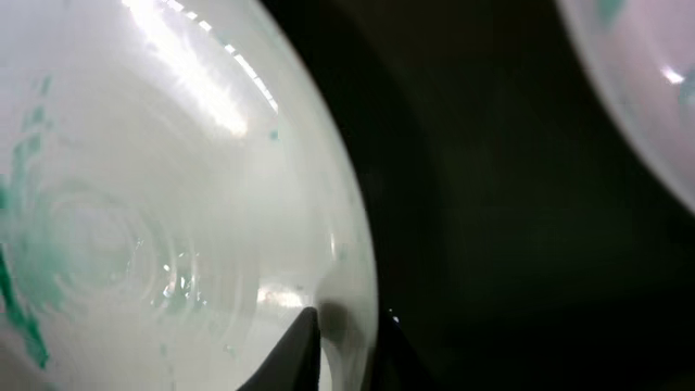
The forward offset of the plate near (x=185, y=231) from the gripper's fingertips along the gripper's axis is 0.015 meters.
With respect to the fingers, the plate near (x=185, y=231) is located on the left.
For pointing at the plate near (x=185, y=231), the required shift in the wrist image is up.
